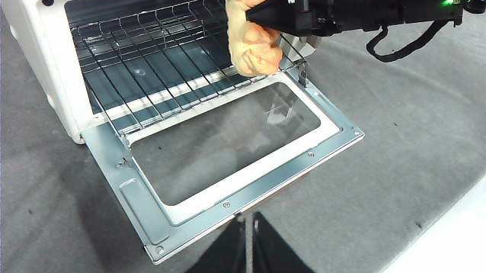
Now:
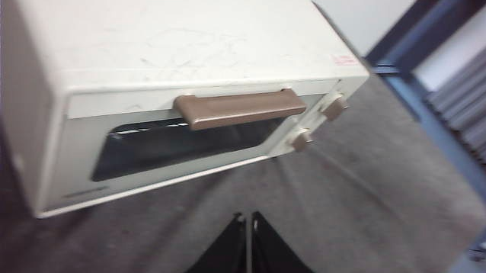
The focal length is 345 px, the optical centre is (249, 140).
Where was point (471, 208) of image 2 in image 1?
out of view
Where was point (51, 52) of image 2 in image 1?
out of view
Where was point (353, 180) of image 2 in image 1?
[397, 67]
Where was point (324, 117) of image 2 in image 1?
hidden
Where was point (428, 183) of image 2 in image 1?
out of view
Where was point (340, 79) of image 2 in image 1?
out of view
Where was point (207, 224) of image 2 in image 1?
[238, 130]
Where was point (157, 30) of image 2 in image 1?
out of view
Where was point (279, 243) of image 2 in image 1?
on the gripper
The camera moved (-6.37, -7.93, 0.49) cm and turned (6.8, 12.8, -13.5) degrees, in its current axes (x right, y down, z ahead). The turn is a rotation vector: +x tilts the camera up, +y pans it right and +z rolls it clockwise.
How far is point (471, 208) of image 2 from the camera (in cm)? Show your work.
Match in image 1: out of view, so can't triangulate
Estimated depth ~ 81.0 cm
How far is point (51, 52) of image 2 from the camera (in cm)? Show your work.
Match in image 1: out of view, so can't triangulate
Estimated depth ~ 20.8 cm
